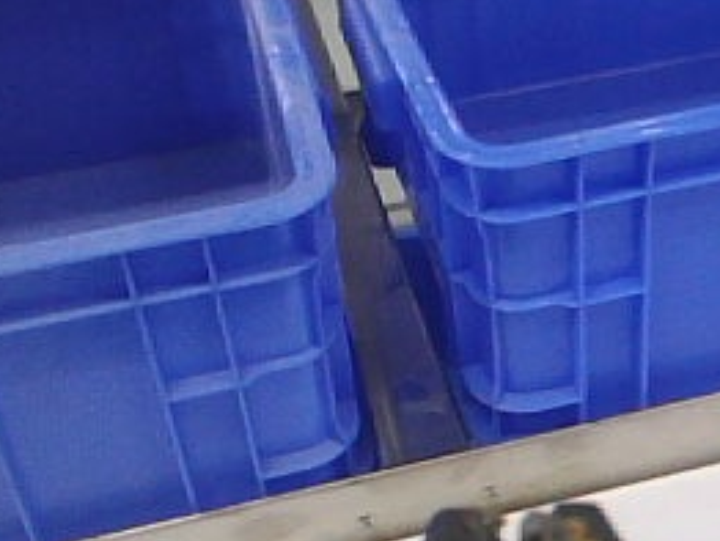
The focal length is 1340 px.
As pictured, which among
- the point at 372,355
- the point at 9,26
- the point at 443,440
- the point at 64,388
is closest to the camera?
the point at 64,388

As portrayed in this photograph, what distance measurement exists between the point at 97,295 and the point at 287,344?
78 mm

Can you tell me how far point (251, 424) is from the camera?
560mm

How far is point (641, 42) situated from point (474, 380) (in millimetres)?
329

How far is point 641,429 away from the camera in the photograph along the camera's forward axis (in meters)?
0.59

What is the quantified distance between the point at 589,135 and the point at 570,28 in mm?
335

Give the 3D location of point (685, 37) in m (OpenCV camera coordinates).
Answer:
(0.205, -0.148, 0.836)

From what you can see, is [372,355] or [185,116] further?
[185,116]

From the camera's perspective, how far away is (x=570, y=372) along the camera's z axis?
0.58 meters

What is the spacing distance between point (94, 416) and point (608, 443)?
0.22m

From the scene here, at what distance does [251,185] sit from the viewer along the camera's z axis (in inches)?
30.87

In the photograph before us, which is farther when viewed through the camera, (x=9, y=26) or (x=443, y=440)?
(x=9, y=26)

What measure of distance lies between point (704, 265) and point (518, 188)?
100mm

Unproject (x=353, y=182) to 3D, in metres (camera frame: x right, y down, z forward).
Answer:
(-0.004, -0.049, 0.763)

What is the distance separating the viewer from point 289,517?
1.910ft

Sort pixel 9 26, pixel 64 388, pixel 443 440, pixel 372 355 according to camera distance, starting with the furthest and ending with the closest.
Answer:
pixel 9 26 → pixel 372 355 → pixel 443 440 → pixel 64 388

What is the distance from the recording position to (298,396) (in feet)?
1.84

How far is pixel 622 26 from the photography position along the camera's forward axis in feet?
2.70

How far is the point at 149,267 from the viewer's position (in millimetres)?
500

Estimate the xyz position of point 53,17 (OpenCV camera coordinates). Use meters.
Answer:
(-0.165, -0.137, 0.762)

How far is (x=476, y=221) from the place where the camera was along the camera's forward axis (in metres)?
0.52

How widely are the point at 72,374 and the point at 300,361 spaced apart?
8.6 cm
